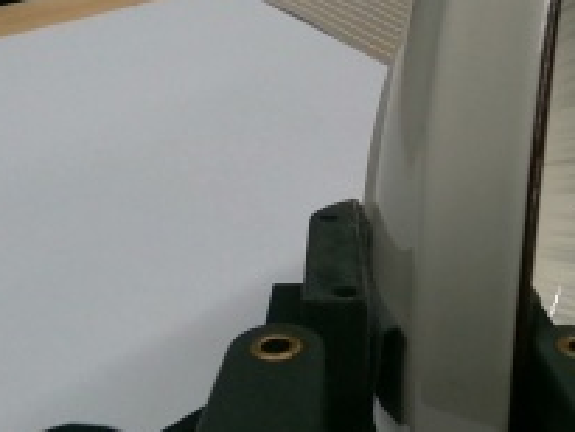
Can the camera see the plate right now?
Yes.
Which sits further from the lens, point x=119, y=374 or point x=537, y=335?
point x=119, y=374
